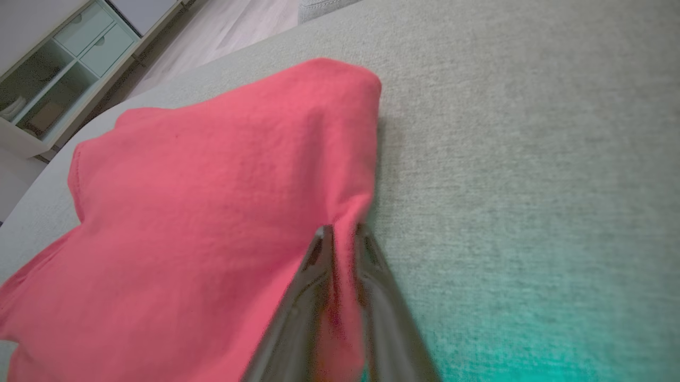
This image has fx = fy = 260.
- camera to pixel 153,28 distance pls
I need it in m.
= 1.84
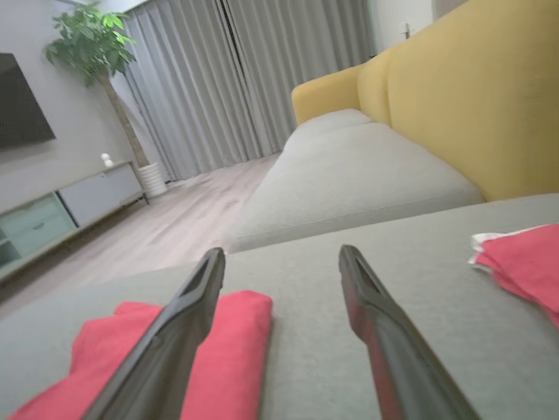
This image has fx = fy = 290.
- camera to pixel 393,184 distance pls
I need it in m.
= 0.61
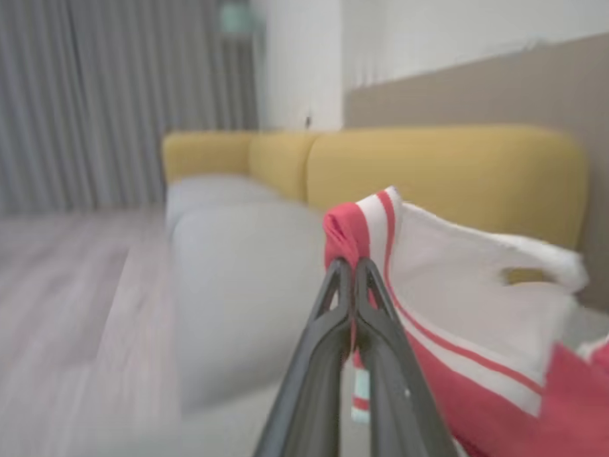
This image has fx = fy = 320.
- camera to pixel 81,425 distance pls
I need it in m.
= 0.80
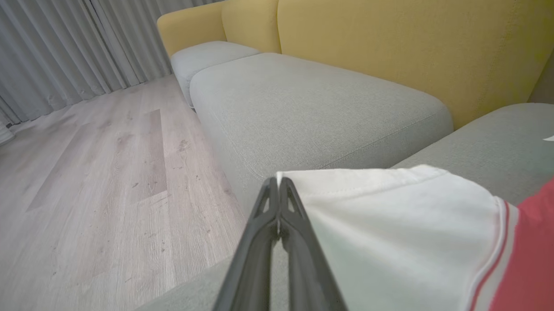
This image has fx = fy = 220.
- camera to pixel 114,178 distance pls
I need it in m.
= 1.13
